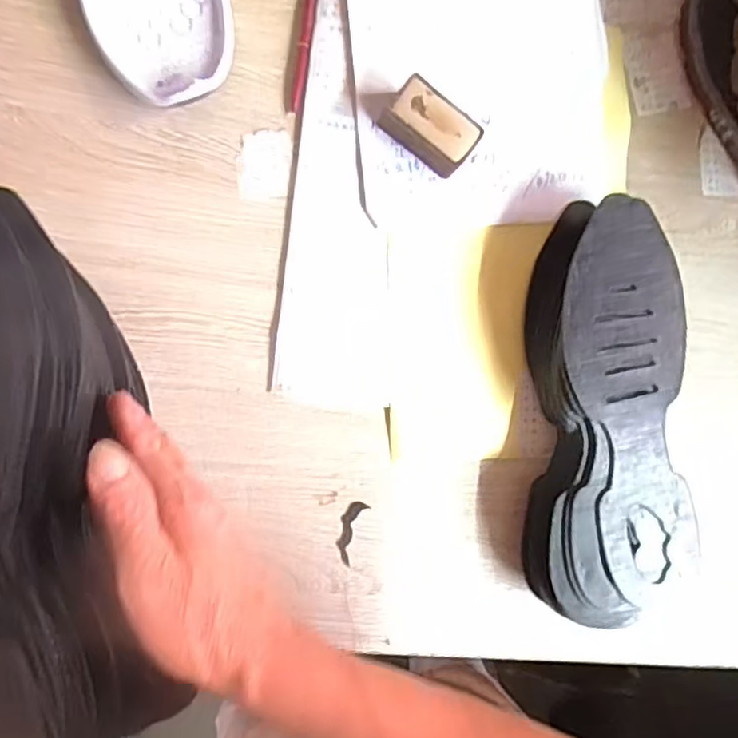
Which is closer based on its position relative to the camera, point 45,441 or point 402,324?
point 45,441

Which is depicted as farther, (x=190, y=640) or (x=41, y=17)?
(x=41, y=17)

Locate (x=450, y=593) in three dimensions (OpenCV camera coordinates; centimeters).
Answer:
(6.2, 17.0, 46.6)

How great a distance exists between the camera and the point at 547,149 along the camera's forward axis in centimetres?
48.2

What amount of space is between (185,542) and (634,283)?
1.153 ft

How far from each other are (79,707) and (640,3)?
0.642 meters

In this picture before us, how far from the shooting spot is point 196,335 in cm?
44.9

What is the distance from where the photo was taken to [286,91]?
466 mm

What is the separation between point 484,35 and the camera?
0.482 meters

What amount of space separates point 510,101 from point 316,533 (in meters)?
0.363

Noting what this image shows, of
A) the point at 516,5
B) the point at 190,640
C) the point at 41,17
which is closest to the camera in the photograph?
the point at 190,640

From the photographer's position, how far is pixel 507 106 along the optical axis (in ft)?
1.565

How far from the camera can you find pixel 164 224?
45.1 centimetres

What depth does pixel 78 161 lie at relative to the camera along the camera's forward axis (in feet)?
1.448

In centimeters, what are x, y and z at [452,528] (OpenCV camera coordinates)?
(6.4, 12.2, 46.9)

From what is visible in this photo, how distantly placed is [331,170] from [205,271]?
0.399 feet

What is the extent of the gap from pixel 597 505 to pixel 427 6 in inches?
15.65

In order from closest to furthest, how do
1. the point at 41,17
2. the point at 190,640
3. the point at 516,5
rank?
the point at 190,640 → the point at 41,17 → the point at 516,5

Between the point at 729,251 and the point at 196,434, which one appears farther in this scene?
the point at 729,251

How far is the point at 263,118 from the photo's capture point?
0.463 m

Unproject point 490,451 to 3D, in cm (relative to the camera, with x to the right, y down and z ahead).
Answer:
(9.3, 6.4, 47.2)

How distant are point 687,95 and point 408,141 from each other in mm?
258

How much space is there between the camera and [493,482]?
1.560 feet
